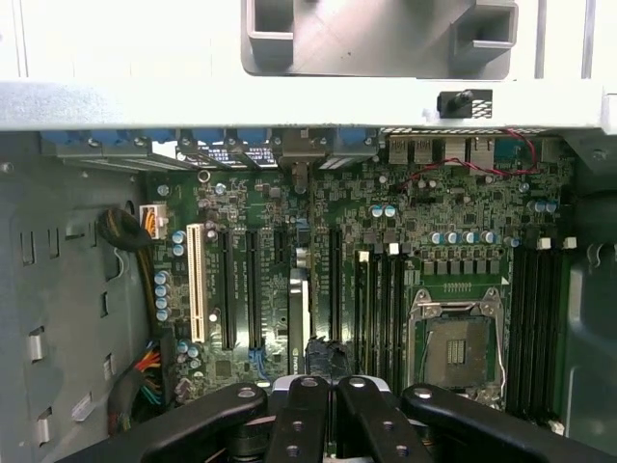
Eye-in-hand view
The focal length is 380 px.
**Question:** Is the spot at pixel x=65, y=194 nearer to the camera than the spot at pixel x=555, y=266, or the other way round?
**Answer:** The nearer one is the spot at pixel x=65, y=194.

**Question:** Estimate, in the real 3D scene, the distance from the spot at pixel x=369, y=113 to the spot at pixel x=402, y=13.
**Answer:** I get 205 millimetres.

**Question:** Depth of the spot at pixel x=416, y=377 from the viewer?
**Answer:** The spot at pixel x=416, y=377 sits about 298 millimetres away.

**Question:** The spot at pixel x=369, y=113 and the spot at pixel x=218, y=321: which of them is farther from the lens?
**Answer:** The spot at pixel x=218, y=321.

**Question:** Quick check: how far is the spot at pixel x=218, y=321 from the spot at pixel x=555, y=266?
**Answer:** Somewhere around 263 millimetres.

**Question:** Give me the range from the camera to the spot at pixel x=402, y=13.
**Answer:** 285 millimetres, roughly.

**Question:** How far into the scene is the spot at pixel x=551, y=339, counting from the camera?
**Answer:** The camera is 300 millimetres from the spot at pixel x=551, y=339.

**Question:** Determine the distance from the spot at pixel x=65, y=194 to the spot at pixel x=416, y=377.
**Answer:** Roughly 270 millimetres.

